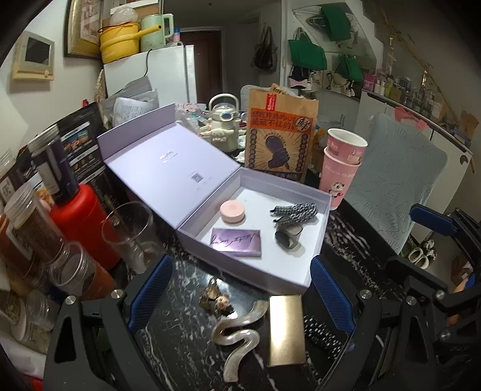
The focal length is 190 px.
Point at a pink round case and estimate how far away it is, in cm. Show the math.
Position in the image: (232, 212)
Edges: (220, 213), (244, 211)
Size in the image = sqrt((244 - 220)^2 + (213 - 211)^2) = 24 px
Actual size ≈ 4.9 cm
Depth = focal length * actual size / size in the image = 190 * 4.9 / 24 = 38.8 cm
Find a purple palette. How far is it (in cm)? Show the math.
Position in the image: (237, 242)
Edges: (209, 241), (261, 244)
Size in the image = sqrt((261 - 209)^2 + (244 - 241)^2) = 52 px
Actual size ≈ 9.1 cm
Depth = focal length * actual size / size in the image = 190 * 9.1 / 52 = 33.2 cm
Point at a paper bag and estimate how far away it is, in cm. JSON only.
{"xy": [281, 135], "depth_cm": 38.1}
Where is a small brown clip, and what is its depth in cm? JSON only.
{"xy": [215, 296], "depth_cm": 24.4}
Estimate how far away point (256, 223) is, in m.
0.374
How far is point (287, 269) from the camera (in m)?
0.296
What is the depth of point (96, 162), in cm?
28.4
